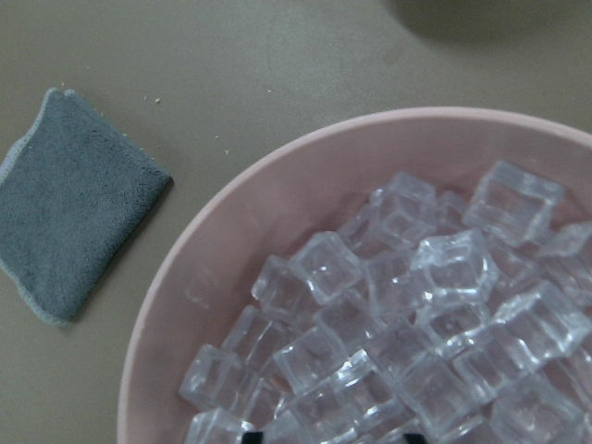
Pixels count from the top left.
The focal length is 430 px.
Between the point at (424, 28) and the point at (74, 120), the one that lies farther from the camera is the point at (74, 120).
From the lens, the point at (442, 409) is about 15.6 cm away.
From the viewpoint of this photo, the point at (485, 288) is 16.1 cm away.
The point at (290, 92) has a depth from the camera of 26.3 cm.
